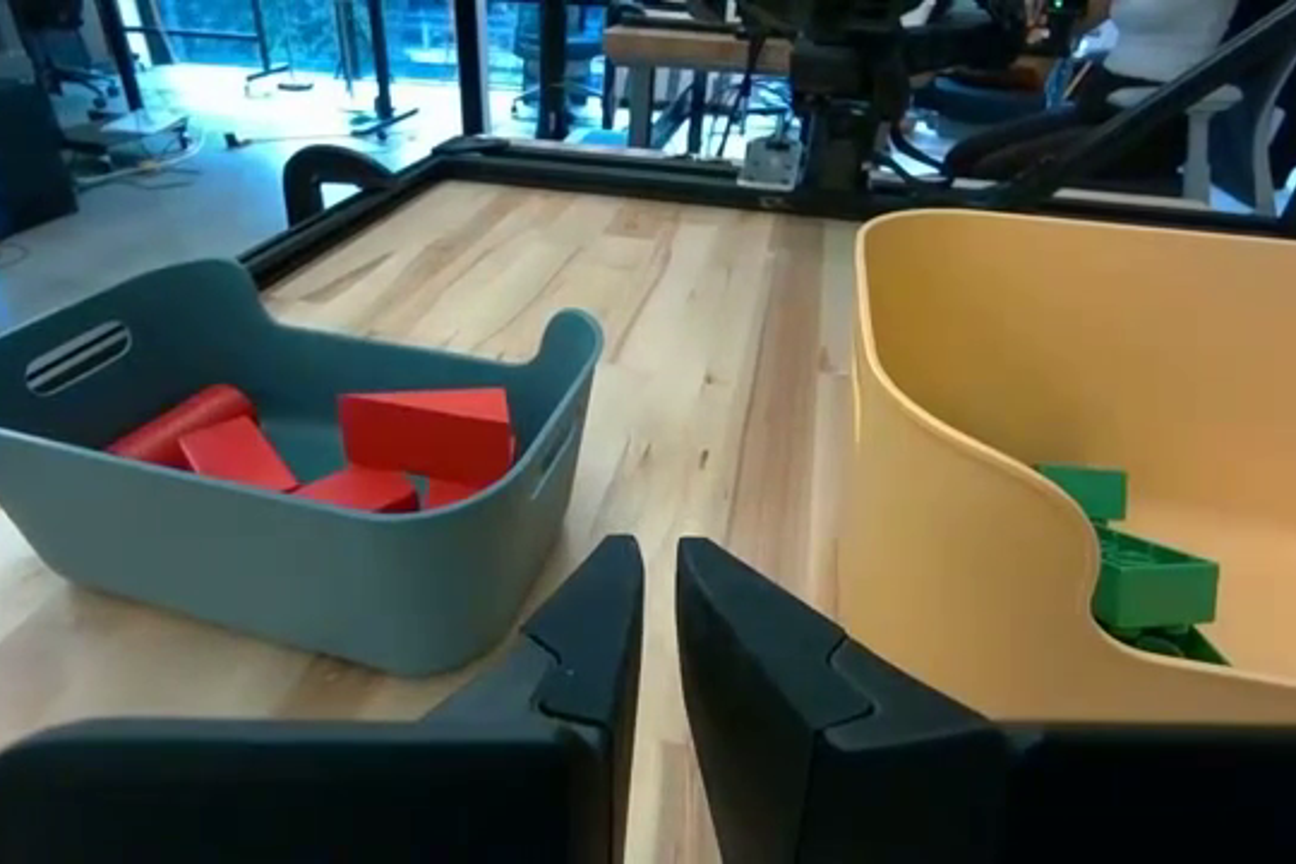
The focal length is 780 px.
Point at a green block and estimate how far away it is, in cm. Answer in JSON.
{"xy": [1155, 586], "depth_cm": 23.6}
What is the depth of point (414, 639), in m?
0.259
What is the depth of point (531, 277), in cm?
56.2
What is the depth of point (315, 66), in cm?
378.1
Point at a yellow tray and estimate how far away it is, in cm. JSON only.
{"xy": [1136, 349], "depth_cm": 30.7}
